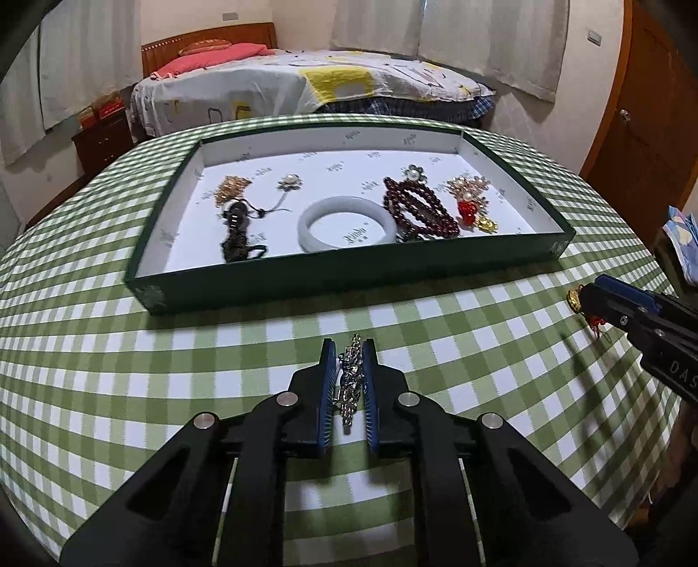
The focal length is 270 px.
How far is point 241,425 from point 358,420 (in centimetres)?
6.0

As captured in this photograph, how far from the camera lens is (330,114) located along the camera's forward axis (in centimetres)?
46.0

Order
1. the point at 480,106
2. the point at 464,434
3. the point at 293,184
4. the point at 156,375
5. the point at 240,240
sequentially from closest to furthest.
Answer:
the point at 464,434 < the point at 156,375 < the point at 240,240 < the point at 293,184 < the point at 480,106

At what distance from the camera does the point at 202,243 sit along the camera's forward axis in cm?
17.6

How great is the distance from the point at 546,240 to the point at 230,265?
0.212 m

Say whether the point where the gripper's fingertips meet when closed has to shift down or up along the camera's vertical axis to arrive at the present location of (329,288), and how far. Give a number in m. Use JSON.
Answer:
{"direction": "up", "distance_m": 0.031}

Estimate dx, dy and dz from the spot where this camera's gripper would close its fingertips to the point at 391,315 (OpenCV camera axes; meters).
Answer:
(0.024, -0.016, 0.020)

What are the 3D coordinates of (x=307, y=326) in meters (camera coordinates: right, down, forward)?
(-0.022, 0.024, 0.142)

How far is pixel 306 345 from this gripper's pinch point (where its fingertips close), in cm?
2.2

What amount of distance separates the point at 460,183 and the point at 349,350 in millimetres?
197

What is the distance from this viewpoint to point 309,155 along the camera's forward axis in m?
0.274

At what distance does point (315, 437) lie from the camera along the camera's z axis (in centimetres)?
6.3

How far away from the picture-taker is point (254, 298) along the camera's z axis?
144mm

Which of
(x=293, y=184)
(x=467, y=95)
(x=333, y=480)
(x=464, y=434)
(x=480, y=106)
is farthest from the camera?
(x=480, y=106)

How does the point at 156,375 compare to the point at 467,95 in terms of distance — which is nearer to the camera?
the point at 156,375

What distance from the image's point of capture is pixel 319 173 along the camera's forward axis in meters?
0.247

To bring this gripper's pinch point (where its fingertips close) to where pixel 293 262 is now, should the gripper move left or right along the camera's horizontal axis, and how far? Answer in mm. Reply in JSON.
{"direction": "left", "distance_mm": 26}

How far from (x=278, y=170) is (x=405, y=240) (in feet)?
0.508

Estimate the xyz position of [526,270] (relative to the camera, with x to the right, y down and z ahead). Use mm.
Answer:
(143, -9, 183)

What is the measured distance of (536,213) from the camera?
21.1 centimetres

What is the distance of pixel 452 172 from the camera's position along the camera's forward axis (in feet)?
0.903

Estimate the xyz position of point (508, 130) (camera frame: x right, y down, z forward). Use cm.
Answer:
(101.7, -96.2, 128.9)

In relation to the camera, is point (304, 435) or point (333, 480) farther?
point (333, 480)

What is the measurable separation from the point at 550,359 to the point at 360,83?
67.2 cm

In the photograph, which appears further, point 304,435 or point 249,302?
point 249,302

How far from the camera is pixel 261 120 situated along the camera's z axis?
430 millimetres

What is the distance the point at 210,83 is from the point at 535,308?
0.968 metres
